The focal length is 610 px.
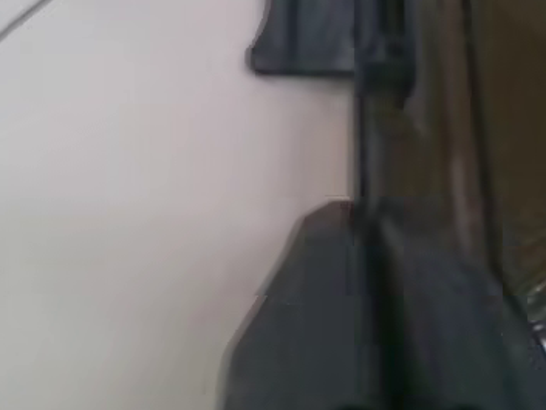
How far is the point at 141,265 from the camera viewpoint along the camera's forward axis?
9.9cm

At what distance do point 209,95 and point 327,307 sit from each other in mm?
58

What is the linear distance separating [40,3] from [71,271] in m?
0.057

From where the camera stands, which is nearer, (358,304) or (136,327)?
(358,304)

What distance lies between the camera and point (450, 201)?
0.100 m

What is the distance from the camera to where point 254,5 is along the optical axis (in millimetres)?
120

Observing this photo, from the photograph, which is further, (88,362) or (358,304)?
(88,362)

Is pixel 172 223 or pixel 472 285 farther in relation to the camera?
pixel 172 223

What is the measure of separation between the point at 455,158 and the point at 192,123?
0.152 feet

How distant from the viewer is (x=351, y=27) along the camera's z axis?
116mm

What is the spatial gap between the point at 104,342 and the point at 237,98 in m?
0.048

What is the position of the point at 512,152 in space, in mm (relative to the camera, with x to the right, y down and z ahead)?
(41, -9, 102)

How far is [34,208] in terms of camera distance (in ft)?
0.338

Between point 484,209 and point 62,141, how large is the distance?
0.239 feet

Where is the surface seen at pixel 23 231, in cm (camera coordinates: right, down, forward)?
(-4.0, 0.4, 10.1)

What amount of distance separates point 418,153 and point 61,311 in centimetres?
6.3

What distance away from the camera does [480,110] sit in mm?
106

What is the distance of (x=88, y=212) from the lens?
0.103m

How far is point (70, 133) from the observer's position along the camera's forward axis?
108 mm

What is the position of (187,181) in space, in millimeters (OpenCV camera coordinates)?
(-14, -4, 104)

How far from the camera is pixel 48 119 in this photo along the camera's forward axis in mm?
110
